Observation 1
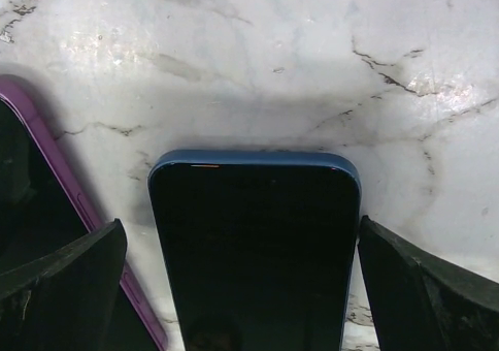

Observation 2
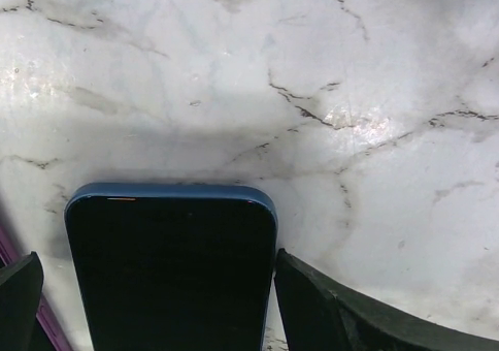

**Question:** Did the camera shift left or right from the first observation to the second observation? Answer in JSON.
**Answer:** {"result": "right"}

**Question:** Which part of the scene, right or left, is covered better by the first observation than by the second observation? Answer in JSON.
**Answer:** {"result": "left"}

